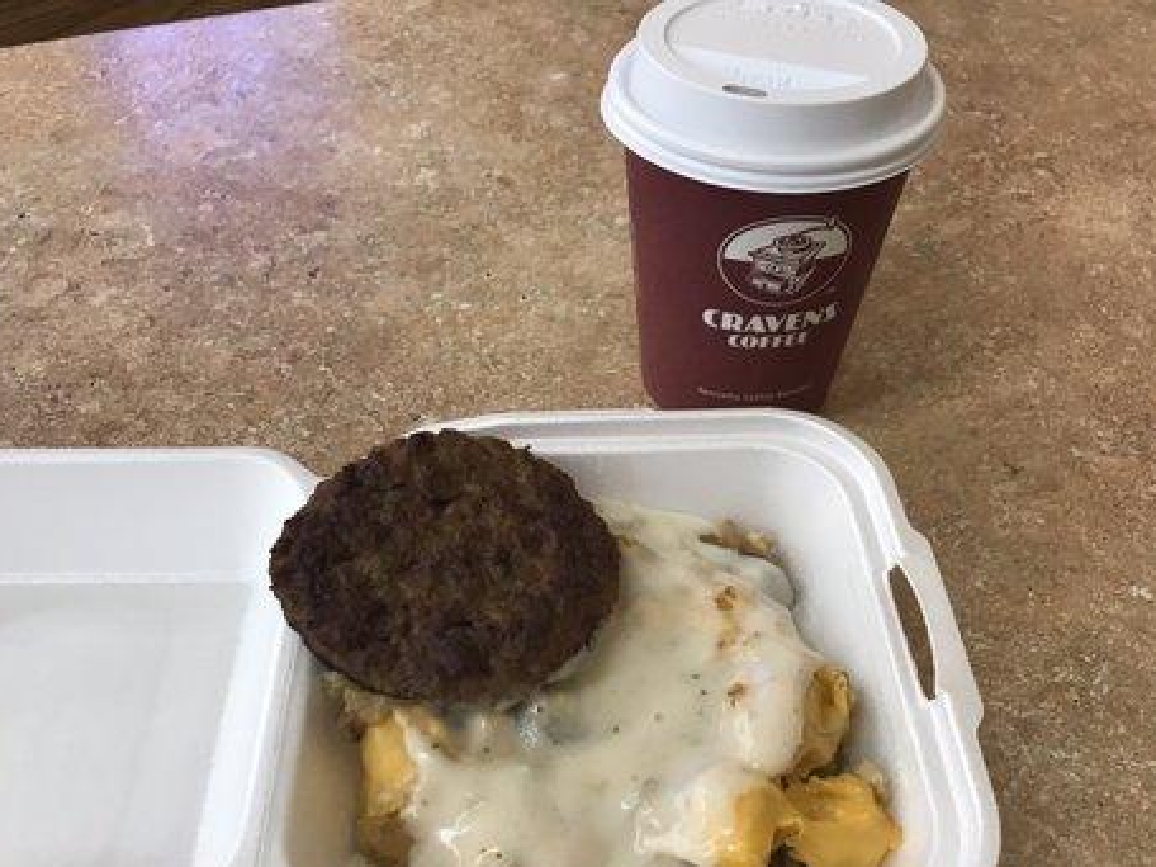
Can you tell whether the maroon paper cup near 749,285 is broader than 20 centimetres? nope
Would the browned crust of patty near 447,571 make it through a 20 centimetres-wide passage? yep
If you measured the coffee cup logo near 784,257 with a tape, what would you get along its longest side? Estimated 3.8 centimetres.
